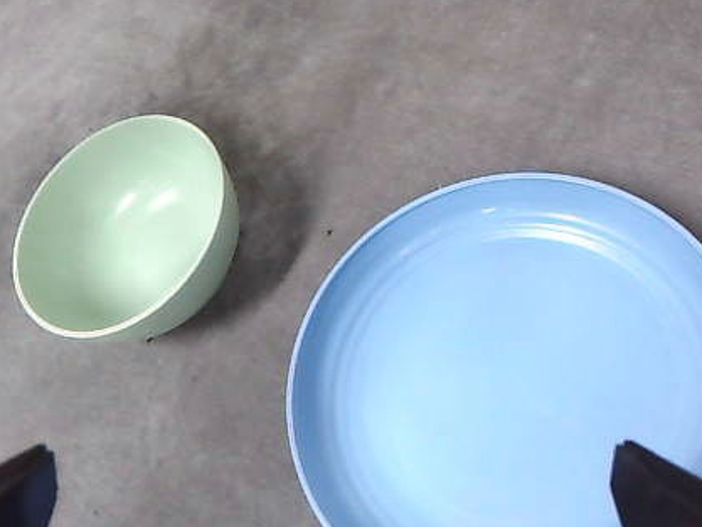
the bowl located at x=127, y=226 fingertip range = 0.37 m
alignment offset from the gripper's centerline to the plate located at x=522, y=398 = 0.08 m right, 0.10 m down
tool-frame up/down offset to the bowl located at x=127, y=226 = 0.06 m down
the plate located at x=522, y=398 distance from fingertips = 0.23 m
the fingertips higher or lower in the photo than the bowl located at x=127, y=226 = lower
